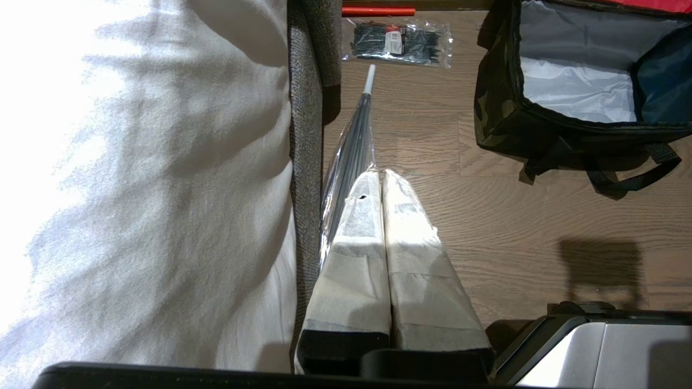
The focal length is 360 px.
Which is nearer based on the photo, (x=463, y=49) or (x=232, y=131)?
(x=232, y=131)

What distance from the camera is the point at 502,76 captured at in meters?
0.579

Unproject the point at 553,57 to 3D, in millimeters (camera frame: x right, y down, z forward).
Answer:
(418, -277, 708)

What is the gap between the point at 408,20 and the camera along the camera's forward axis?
29.26 inches

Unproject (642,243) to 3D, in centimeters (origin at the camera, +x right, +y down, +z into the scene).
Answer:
(54.2, 8.9, 63.7)

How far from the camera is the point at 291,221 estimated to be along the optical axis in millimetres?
310

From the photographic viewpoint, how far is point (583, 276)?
0.631 metres

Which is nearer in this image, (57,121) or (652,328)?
(57,121)

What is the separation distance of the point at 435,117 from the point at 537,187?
9.32 inches

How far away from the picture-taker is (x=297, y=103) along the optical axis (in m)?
0.369

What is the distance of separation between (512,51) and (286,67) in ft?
1.311

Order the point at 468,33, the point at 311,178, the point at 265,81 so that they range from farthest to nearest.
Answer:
the point at 468,33 → the point at 311,178 → the point at 265,81

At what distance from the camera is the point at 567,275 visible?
633 mm

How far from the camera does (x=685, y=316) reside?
15.92 inches

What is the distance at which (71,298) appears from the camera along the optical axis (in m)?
0.114

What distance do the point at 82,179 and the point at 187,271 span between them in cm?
6.1

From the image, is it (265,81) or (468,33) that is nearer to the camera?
(265,81)

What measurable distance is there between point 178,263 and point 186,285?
0.043 feet

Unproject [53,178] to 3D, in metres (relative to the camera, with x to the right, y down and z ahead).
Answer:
(-0.097, -0.005, 0.115)

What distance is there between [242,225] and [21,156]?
123 millimetres

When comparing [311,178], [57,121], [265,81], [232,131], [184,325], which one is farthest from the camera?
[311,178]

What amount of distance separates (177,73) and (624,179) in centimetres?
76.4

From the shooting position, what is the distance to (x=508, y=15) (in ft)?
1.876
